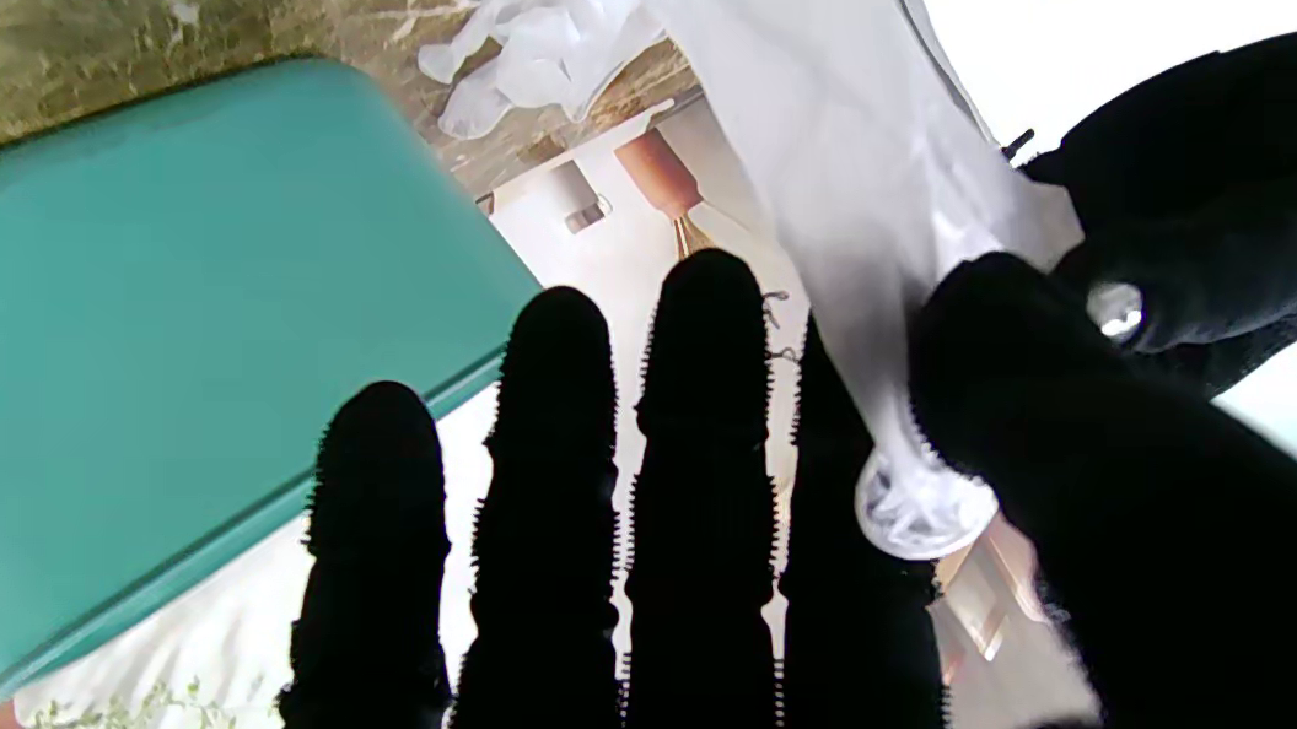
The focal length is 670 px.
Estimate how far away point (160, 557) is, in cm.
20.7
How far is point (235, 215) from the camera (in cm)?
24.2
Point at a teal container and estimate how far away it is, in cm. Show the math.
Location: (214, 258)
Edge pixels: (23, 143), (281, 522)
Size in pixels = √((281 − 23)² + (522 − 143)²) = 458 px
Physical size ≈ 14.9 cm
Depth = focal length × physical size ÷ size in pixels = 670 × 14.9 ÷ 458 = 21.8 cm
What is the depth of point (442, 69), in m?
0.330
